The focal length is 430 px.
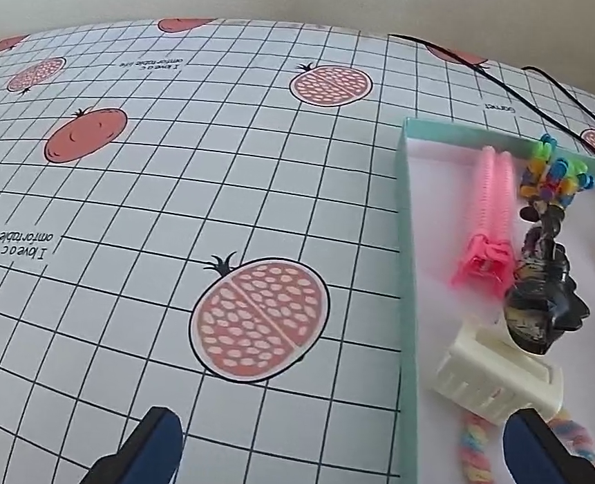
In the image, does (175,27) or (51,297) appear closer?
(51,297)

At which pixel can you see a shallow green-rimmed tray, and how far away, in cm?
(409,305), 18.3 cm

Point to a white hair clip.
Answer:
(494, 374)

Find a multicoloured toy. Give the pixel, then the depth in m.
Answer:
(552, 174), 0.222 m

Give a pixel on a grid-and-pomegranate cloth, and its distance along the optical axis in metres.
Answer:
(101,271), 0.220 metres

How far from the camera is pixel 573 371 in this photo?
0.18 meters

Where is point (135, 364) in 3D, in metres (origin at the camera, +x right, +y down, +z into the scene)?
(-0.079, 0.056, 0.187)

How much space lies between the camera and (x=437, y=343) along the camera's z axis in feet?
0.62

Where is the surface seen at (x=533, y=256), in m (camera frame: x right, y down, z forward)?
(0.102, 0.004, 0.164)

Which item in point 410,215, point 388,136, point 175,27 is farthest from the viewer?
point 175,27

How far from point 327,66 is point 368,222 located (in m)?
0.19

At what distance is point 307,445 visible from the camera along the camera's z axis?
165mm

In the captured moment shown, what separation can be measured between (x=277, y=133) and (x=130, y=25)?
0.30 meters

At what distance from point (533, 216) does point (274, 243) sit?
147mm

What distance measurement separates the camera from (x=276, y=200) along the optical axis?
25.2cm

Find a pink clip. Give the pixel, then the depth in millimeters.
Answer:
[486, 221], 210 millimeters

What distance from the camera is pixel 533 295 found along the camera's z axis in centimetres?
13.7

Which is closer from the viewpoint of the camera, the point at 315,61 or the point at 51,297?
the point at 51,297

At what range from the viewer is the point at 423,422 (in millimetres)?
166

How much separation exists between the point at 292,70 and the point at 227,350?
0.26 m

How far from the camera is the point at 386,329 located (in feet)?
0.66

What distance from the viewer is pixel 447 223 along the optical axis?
0.779 ft
